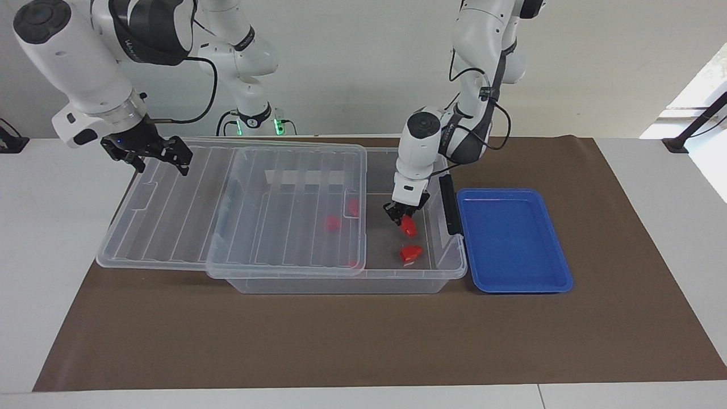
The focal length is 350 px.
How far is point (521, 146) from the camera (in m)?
1.235
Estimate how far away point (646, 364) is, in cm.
82.7
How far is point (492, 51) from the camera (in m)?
0.750
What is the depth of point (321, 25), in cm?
154.0
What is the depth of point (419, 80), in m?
1.780
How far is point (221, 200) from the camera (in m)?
0.858
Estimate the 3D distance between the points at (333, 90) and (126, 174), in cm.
105.3
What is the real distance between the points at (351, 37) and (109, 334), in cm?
142.7
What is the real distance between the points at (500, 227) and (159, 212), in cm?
91.4
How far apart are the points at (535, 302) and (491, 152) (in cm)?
53.3
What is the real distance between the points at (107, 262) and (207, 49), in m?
0.694
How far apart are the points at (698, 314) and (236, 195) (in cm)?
122.7
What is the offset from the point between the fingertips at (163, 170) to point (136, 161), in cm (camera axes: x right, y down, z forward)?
-4.2, -1.6, -2.3
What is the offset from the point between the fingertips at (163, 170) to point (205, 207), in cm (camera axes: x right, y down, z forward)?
3.7, 7.8, 11.4
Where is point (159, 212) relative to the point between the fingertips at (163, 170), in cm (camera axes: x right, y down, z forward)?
-6.7, 9.0, 10.0
